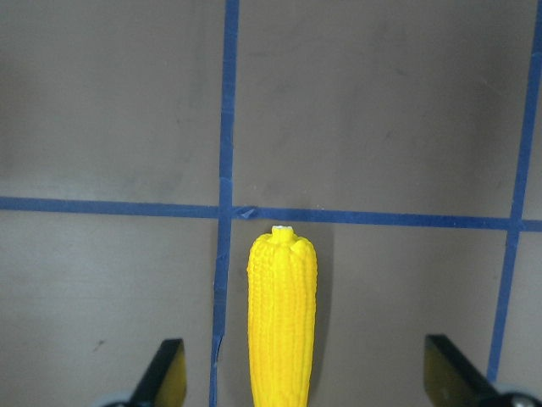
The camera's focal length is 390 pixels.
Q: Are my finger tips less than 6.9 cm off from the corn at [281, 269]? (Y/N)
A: N.
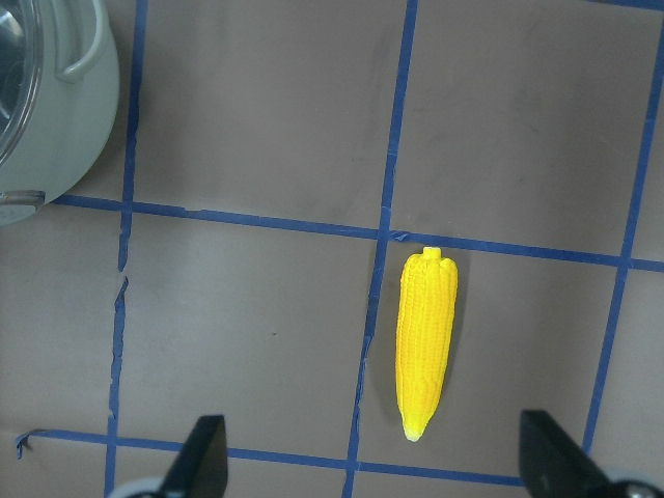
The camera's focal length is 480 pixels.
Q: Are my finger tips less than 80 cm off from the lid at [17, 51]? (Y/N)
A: Y.
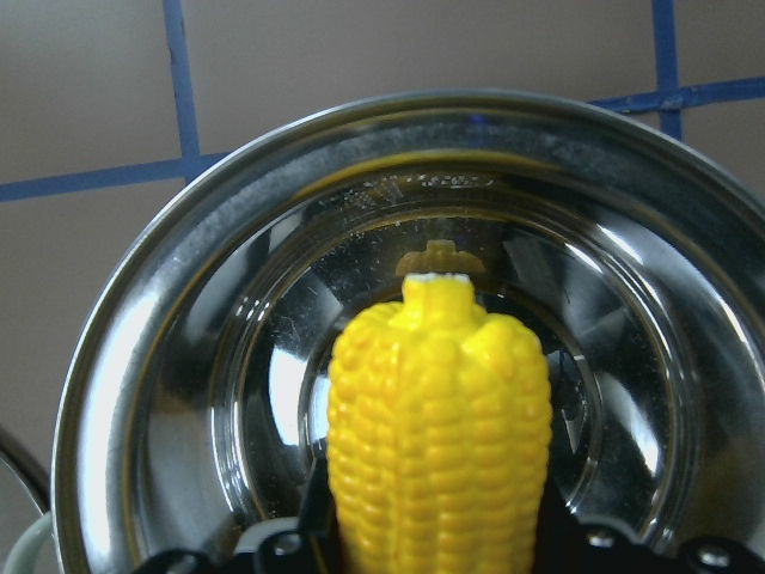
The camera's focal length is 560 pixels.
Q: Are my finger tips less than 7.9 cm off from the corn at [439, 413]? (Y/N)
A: Y.
